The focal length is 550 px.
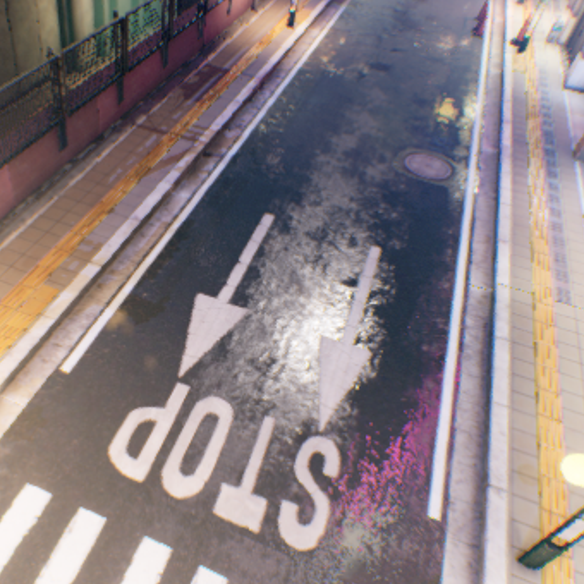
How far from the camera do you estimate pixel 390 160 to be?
13.4m

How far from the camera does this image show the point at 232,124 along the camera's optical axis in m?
13.4

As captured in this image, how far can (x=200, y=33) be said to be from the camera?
49.6ft

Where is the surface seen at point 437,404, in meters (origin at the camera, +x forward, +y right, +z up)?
(8.31, 2.01, -1.64)

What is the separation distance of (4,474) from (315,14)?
1851cm

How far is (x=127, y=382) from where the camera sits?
7.41 meters

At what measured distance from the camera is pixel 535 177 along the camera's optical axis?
13483mm

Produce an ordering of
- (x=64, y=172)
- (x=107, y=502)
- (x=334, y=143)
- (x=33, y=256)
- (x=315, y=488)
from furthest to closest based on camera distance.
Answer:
1. (x=334, y=143)
2. (x=64, y=172)
3. (x=33, y=256)
4. (x=315, y=488)
5. (x=107, y=502)

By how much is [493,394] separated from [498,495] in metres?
1.64

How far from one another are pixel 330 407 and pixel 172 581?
3178mm

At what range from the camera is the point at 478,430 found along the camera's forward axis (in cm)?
809

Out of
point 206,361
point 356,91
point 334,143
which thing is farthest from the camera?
point 356,91

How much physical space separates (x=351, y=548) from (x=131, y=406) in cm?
325

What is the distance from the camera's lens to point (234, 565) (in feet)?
19.6

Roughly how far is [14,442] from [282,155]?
8695 mm

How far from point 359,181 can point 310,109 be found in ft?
11.1

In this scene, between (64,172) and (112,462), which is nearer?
(112,462)

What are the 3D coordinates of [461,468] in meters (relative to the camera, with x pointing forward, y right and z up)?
(7.58, 2.14, -2.32)

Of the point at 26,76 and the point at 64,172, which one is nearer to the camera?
the point at 26,76

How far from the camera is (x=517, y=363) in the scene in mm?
8956

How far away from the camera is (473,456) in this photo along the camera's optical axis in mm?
7756

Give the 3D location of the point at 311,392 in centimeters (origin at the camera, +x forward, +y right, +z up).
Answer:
(798, 23, -145)

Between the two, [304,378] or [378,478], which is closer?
[378,478]
